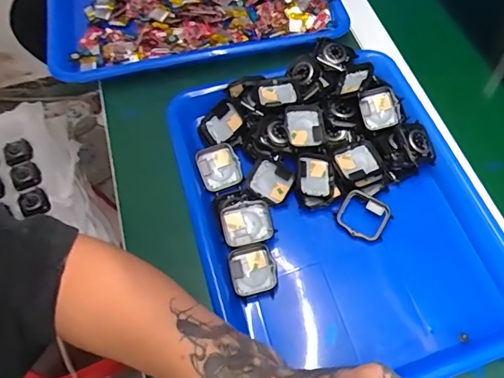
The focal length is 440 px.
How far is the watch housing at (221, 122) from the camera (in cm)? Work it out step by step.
Endpoints: (202, 138), (238, 113)
Physical size ~ 4.5 cm
Size in the image = sqrt((238 - 202)**2 + (138 - 113)**2) = 44 px
Distance = focal length * physical size / size in the image = 440 * 4.5 / 44 = 45.0 cm
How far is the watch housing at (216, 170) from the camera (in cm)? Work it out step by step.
Endpoints: (211, 146), (226, 188)
Physical size ~ 4.3 cm
Size in the image = sqrt((226 - 211)**2 + (188 - 146)**2) = 45 px
Distance = focal length * physical size / size in the image = 440 * 4.3 / 45 = 42.0 cm
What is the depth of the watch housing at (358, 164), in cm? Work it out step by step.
Endpoints: (339, 171), (379, 156)
Physical size ~ 4.1 cm
Size in the image = sqrt((379 - 339)**2 + (171 - 156)**2) = 43 px
Distance = focal length * physical size / size in the image = 440 * 4.1 / 43 = 42.0 cm
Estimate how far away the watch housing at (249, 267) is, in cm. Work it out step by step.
Endpoints: (247, 246), (258, 294)
Physical size ~ 4.2 cm
Size in the image = sqrt((258 - 247)**2 + (294 - 246)**2) = 49 px
Distance = focal length * physical size / size in the image = 440 * 4.2 / 49 = 37.7 cm
